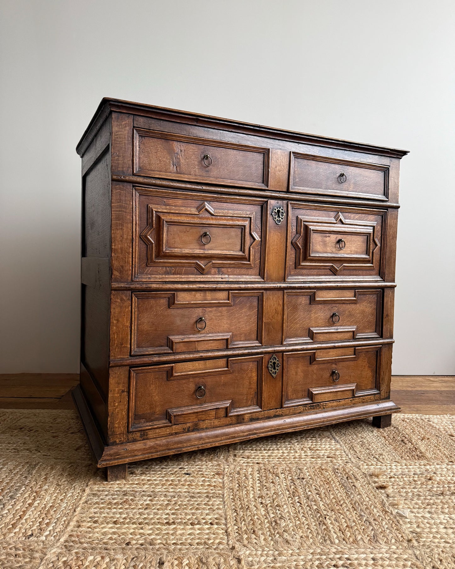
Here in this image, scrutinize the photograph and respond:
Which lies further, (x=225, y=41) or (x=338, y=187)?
(x=225, y=41)

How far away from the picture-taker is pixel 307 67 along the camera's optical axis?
2236 millimetres

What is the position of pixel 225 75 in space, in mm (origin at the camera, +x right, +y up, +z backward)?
(-12, 1173, -2160)

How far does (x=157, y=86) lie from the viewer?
2.11 m

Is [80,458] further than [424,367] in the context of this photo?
No

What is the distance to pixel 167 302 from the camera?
4.30 ft

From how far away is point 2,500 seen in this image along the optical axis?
110 cm

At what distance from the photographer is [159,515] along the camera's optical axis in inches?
42.6

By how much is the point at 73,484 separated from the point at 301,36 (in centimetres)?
246

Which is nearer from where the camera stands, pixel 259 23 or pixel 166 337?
pixel 166 337

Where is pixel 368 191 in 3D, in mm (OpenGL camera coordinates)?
(603, 397, -1644)

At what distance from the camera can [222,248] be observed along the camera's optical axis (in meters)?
1.38

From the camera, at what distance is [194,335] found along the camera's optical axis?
1355 mm

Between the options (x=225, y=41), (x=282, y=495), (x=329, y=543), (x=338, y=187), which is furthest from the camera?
(x=225, y=41)

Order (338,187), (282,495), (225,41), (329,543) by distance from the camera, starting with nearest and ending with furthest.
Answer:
(329,543) < (282,495) < (338,187) < (225,41)

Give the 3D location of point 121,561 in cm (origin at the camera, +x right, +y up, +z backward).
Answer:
(-25, -66, -91)

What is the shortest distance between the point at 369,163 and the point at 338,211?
10.3 inches

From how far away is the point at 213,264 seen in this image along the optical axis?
1.37 m

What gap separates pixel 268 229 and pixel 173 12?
149 centimetres

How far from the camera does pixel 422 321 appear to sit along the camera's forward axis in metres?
2.45

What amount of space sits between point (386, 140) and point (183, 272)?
172cm

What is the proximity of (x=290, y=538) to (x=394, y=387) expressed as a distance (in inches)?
57.7

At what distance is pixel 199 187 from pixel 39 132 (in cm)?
128
